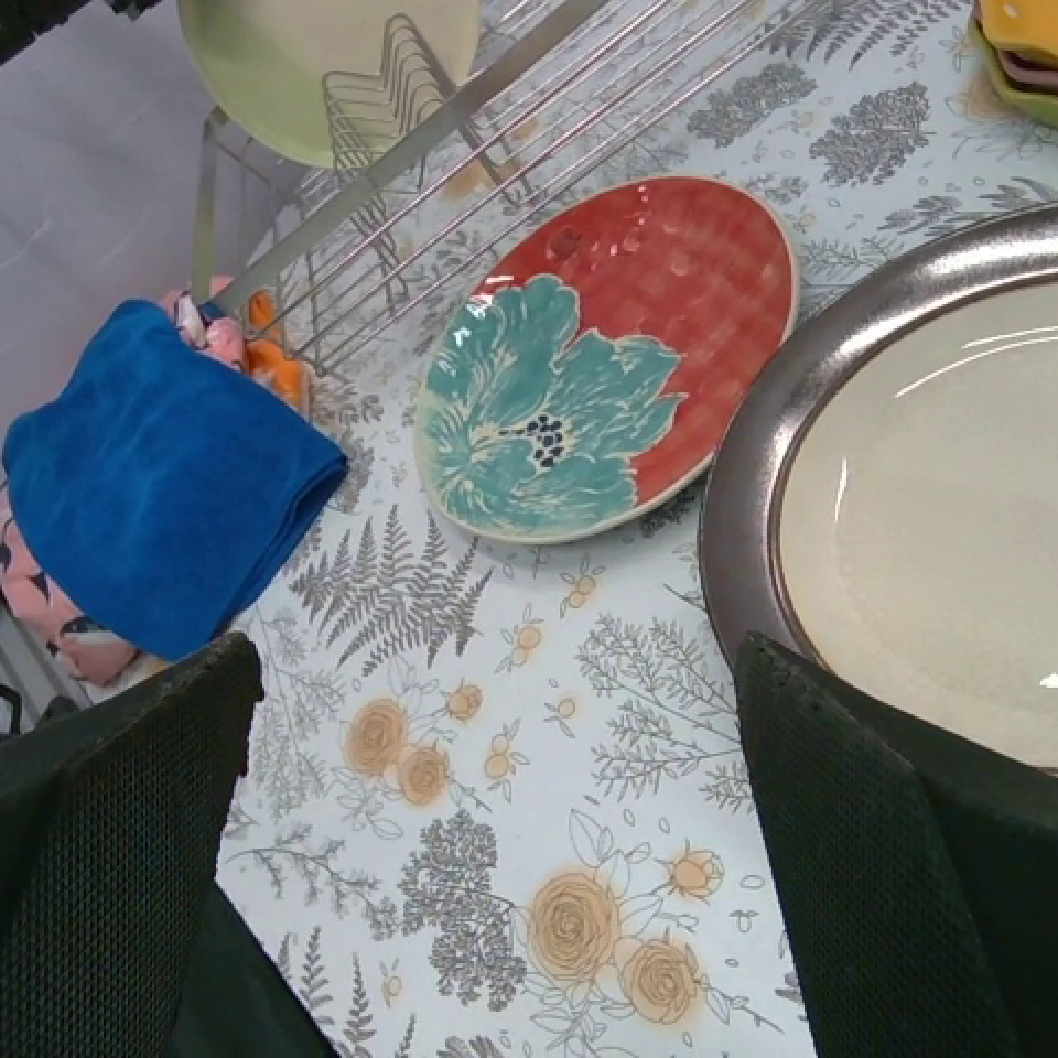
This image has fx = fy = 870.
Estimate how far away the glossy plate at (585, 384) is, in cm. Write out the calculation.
Actual size ≈ 21.1 cm
Edges: (491, 537), (707, 181)
Apparent size = √((707 - 491)² + (537 - 181)²) = 416 px
Distance from the camera = focal length × actual size / apparent size = 870 × 21.1 / 416 = 44.1 cm
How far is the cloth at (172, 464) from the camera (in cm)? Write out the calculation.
Actual size ≈ 17.6 cm
Edges: (67, 594), (242, 378)
Apparent size = √((242 - 67)² + (594 - 378)²) = 278 px
Distance from the camera = focal length × actual size / apparent size = 870 × 17.6 / 278 = 55.1 cm
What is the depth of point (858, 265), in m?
0.390
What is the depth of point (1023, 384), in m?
0.299
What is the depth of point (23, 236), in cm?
71.1
